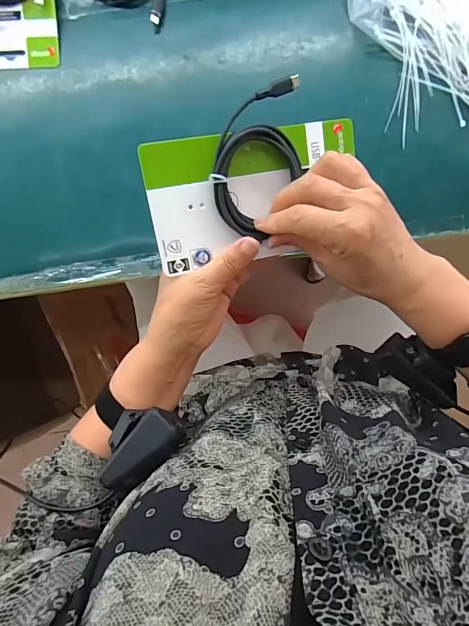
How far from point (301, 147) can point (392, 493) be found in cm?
26.1

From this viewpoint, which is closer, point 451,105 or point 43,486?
point 43,486

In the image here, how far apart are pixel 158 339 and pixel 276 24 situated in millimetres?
340

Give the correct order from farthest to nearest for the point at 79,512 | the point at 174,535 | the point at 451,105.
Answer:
the point at 451,105
the point at 79,512
the point at 174,535

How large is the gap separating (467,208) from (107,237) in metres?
0.36

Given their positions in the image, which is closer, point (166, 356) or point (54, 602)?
point (54, 602)

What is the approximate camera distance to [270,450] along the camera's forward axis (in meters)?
0.26

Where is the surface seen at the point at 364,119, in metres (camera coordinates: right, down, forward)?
(0.131, -0.196, 0.384)

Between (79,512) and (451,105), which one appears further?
(451,105)

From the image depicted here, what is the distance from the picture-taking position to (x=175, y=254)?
304mm

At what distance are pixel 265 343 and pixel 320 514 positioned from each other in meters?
0.45

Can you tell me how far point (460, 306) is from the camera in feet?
0.95

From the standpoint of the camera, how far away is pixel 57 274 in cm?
39.1

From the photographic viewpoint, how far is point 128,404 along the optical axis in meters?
0.31

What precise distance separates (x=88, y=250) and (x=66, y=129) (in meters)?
0.13

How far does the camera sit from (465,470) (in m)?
0.21

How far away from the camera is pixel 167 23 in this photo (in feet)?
1.29

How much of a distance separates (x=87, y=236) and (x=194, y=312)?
0.549 feet

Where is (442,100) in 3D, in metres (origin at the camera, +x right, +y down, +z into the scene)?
(0.207, -0.211, 0.377)

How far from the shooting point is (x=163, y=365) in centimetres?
31.1

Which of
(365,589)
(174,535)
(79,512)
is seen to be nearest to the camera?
(365,589)

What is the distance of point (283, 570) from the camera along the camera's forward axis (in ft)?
0.56

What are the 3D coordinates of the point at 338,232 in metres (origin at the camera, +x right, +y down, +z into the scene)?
(0.071, -0.055, 0.261)
